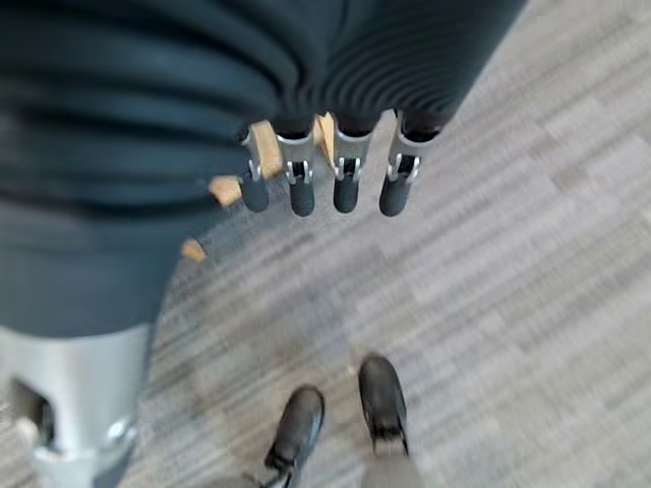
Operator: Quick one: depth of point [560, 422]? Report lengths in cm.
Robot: 55.2 cm.
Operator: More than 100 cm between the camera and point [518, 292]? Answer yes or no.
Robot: no
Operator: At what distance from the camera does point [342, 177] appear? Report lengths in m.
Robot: About 0.169 m.
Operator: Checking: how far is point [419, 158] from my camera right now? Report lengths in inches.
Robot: Around 5.2 in.
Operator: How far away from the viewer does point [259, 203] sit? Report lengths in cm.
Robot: Its depth is about 18.2 cm.
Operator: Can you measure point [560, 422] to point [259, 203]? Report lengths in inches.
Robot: Somewhere around 26.3 in.
